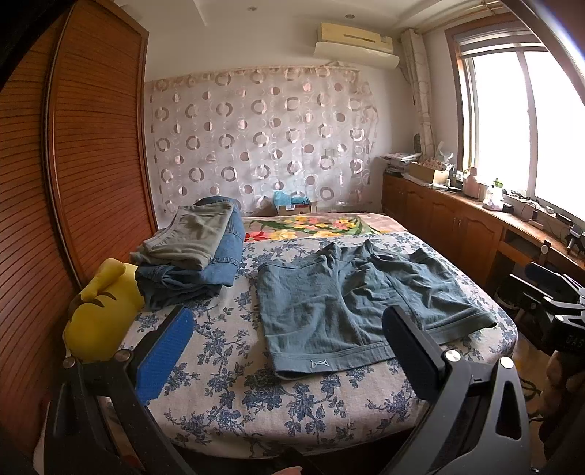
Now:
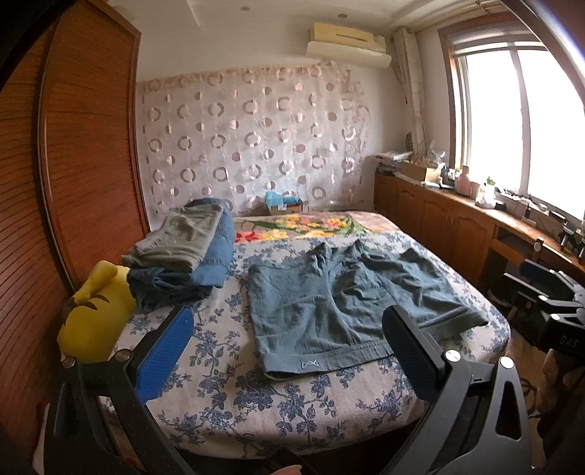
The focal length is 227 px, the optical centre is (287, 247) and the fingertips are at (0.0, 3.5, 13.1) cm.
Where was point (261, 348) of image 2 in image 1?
[271, 348]
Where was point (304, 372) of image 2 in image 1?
[313, 371]
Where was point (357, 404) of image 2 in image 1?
[367, 405]
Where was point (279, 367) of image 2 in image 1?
[289, 366]
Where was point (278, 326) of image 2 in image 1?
[288, 326]
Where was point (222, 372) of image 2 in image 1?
[231, 371]
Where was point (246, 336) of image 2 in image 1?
[256, 335]
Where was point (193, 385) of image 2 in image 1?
[202, 384]
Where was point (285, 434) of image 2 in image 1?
[293, 434]
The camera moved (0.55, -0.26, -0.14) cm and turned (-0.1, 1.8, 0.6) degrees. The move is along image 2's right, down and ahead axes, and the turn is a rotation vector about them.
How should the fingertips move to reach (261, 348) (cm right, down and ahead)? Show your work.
Match in image 1: (271, 348)
Lens distortion: small
Without the rotation = (271, 348) rotated by (0.1, -1.8, -0.6) degrees = (265, 348)
Parallax in x = 265 - 261 = 4 px, too small to triangulate
Estimated depth: about 26.6 cm
Right of the camera: about -3.2 cm
Down from the camera: about 12.8 cm
From the fingertips = (right, down, depth) - fingertips = (-3.2, 12.8, 26.6) - (0.0, 3.5, 13.1) = (-3.2, 9.3, 13.5) cm
Between the fingers? no
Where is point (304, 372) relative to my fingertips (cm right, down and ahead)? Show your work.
Match in image 1: (313, 371)
Lens distortion: too large to triangulate
Estimated depth: about 24.2 cm
Right of the camera: about 2.0 cm
Down from the camera: about 14.9 cm
From the fingertips = (right, down, depth) - fingertips = (2.0, 14.9, 24.2) - (0.0, 3.5, 13.1) = (2.0, 11.4, 11.1) cm
Between the fingers? no
